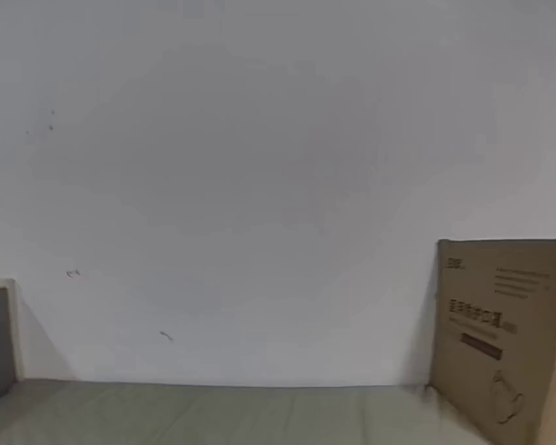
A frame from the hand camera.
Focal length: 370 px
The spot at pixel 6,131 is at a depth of 1.173m.
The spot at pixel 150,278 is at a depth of 1.163m.
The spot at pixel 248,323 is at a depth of 1.171m.
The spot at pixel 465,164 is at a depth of 1.260m.
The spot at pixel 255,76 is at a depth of 1.240m.
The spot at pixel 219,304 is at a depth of 1.170m.
